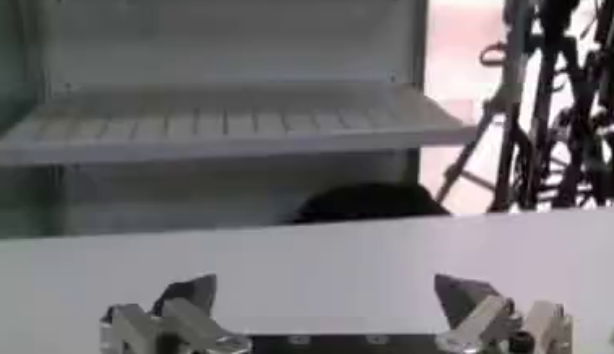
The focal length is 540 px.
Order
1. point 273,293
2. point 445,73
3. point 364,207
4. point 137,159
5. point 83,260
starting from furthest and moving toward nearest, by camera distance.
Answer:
point 445,73 > point 364,207 > point 137,159 > point 83,260 > point 273,293

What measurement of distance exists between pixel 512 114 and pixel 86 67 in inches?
36.49

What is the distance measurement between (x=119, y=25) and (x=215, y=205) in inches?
19.39

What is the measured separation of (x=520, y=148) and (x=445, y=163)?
257 millimetres

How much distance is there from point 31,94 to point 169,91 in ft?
0.99

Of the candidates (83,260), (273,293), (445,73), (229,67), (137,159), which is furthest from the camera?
(445,73)

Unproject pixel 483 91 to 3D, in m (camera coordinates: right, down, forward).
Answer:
(0.474, -0.230, 1.444)

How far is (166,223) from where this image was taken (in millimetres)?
1364

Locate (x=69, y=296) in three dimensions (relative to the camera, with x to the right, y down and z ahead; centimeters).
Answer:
(-18.9, 9.5, 42.4)

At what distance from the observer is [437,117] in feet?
3.64

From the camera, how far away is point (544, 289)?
1.464 feet

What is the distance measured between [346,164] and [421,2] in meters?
0.45

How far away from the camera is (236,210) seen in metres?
1.39

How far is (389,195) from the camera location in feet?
3.87

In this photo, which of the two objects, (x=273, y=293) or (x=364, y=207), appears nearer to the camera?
(x=273, y=293)

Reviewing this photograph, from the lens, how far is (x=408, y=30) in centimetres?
133.0

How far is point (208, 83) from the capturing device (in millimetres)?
1288

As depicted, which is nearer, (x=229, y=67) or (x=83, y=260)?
(x=83, y=260)

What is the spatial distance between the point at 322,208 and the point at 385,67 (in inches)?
16.41

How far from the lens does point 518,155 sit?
1282mm

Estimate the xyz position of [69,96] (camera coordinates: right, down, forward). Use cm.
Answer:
(-54.4, -18.4, 120.4)

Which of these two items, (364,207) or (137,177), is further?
(137,177)

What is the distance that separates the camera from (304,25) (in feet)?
4.19
